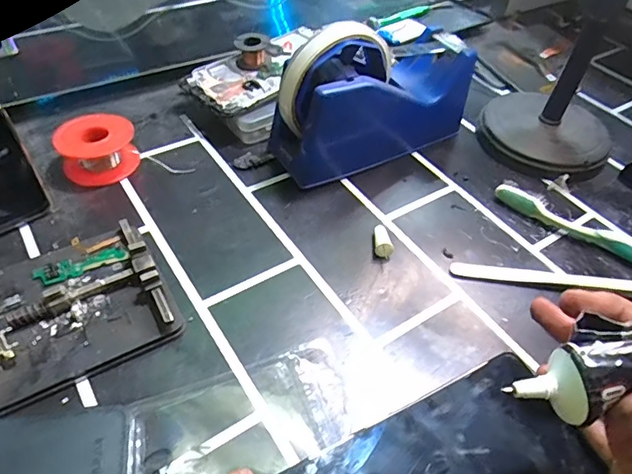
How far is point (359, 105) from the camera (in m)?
0.336
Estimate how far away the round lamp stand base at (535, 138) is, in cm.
40.9
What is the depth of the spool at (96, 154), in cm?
35.7
